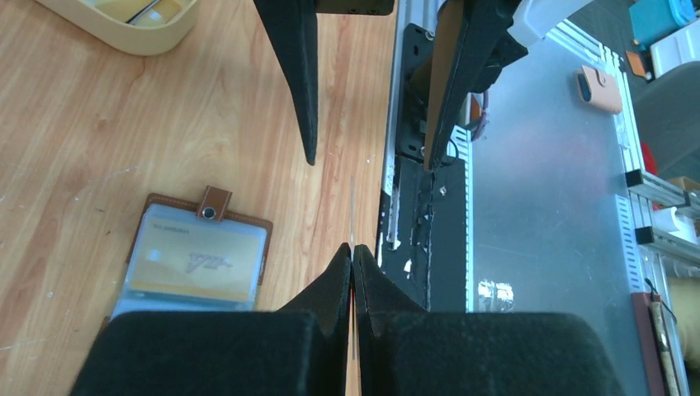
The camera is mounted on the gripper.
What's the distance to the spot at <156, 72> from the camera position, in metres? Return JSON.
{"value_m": 0.315}

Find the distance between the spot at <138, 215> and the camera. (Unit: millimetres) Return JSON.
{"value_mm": 279}

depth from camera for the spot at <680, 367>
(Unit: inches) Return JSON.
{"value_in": 21.1}

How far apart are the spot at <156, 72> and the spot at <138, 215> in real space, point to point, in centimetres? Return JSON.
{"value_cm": 13.2}

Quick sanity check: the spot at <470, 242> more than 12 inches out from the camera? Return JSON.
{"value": true}

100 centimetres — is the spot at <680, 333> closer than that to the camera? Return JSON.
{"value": true}

